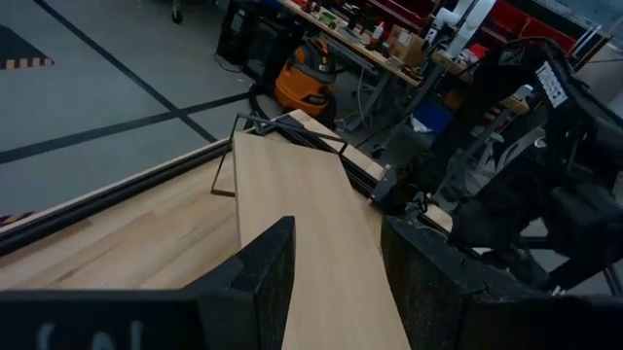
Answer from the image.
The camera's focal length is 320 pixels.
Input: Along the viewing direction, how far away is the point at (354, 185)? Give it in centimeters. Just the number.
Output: 80.7
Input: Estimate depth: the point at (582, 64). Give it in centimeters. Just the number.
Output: 383.4
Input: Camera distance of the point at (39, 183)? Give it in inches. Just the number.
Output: 53.4
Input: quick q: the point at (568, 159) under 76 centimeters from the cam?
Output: yes
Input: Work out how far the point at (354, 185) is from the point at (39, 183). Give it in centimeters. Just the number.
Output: 140.9
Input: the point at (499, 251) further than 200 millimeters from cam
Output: yes
